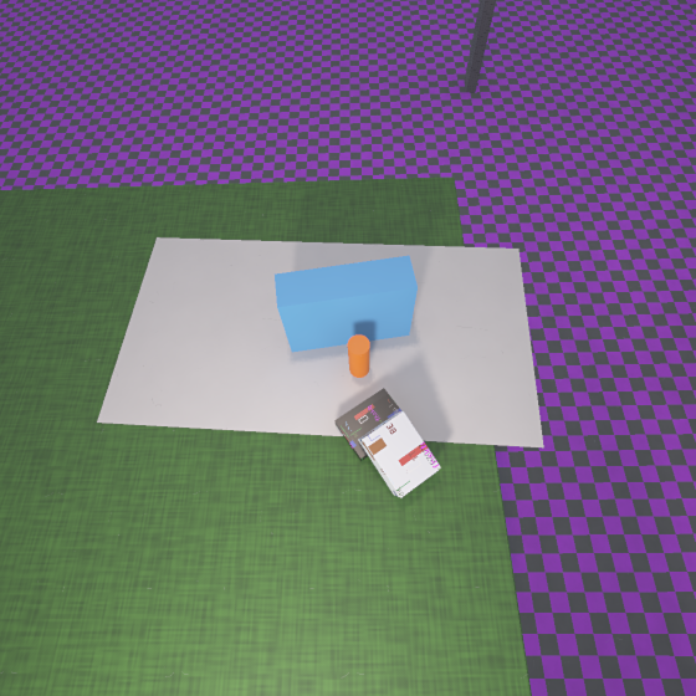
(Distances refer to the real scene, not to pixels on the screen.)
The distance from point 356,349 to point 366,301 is 5.7cm.
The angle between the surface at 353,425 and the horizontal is 0 deg.
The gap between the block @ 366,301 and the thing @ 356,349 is 2.5cm.
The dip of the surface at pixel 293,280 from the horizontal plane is 0 deg.
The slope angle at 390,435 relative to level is 17 deg.
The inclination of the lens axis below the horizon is 63 deg.
